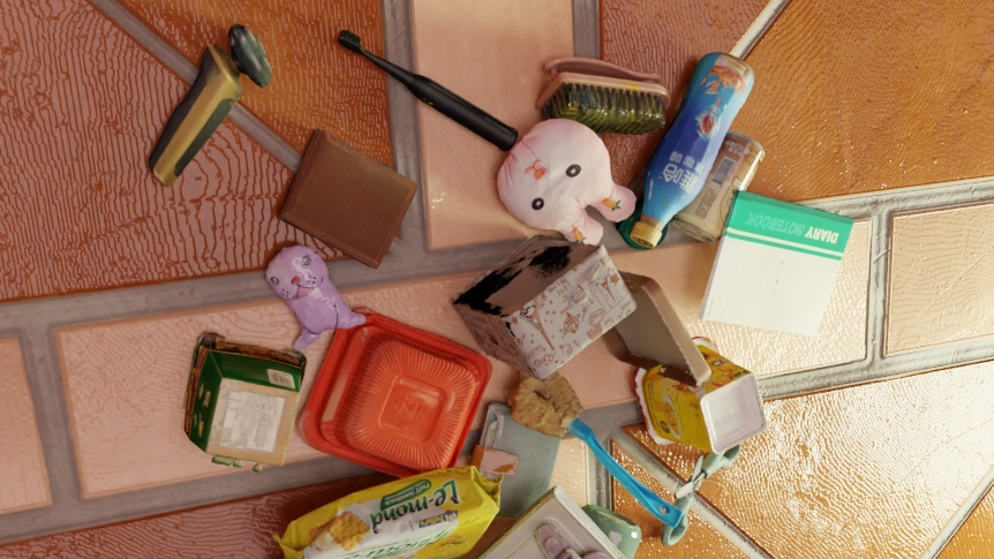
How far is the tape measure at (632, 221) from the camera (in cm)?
119.6
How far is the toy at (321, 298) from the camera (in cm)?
109.0
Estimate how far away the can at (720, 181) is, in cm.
119.3
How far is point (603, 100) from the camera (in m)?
1.10
